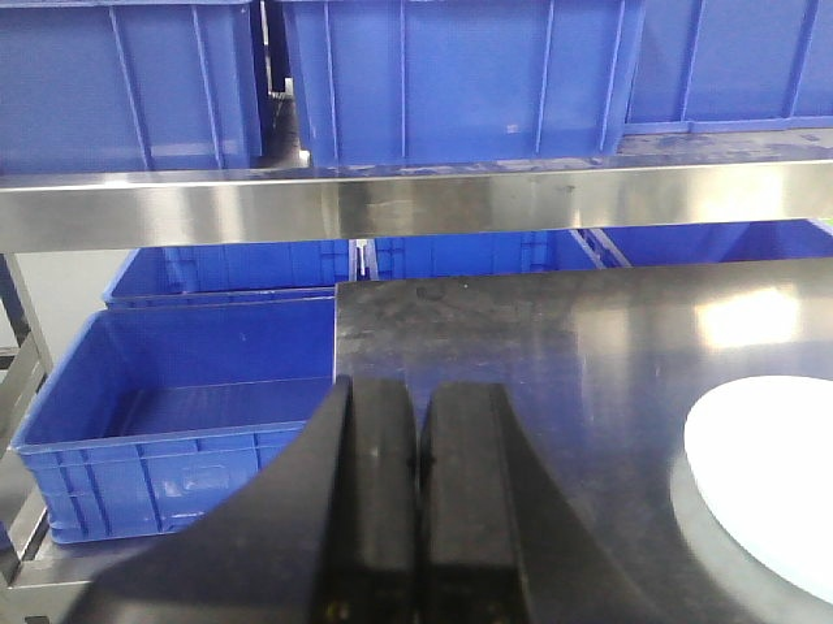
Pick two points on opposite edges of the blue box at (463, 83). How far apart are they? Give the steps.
Actual span: about 31.9 cm
Endpoints: (294, 83), (630, 83)
Span in the image = 630 - 294 = 336 px
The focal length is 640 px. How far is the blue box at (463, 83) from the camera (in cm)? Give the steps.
Depth = focal length * actual span / span in the image = 640 * 31.9 / 336 = 60.8 cm
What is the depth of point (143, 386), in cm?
116.8
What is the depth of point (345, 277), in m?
1.460
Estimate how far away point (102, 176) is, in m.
0.590
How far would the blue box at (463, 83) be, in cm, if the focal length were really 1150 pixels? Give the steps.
Depth = focal length * actual span / span in the image = 1150 * 31.9 / 336 = 109.2 cm
